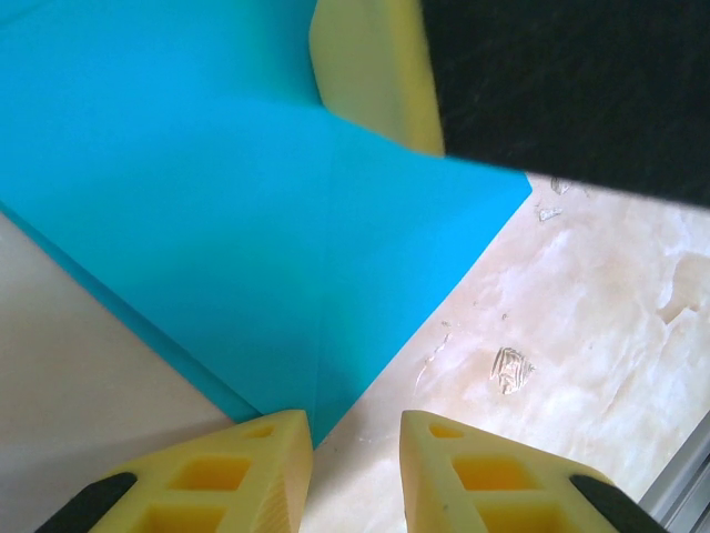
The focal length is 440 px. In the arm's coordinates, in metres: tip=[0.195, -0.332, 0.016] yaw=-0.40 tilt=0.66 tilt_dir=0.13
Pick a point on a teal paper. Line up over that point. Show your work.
Teal paper: at (274, 244)
Going straight down, the gripper lands at: (338, 419)
Offset right in the picture ≈ -0.014 m
Offset up in the picture ≈ 0.040 m
Picture right, in the arm's axes = (cos(yaw), sin(yaw)) = (cos(-0.40), sin(-0.40)) = (0.921, -0.389)
Picture up, in the arm's axes = (-sin(yaw), cos(yaw)) = (0.389, 0.921)
Move = offset right × picture right + offset up × picture up = -0.014 × (0.921, -0.389) + 0.040 × (0.389, 0.921) = (0.003, 0.042) m
Target = tip + move = (0.195, -0.332) + (0.003, 0.042) = (0.198, -0.290) m
Length of the move = √(0.003² + 0.042²) = 0.042 m
Lined up to begin with (within 0.02 m)? 0.042 ≥ 0.02, so no
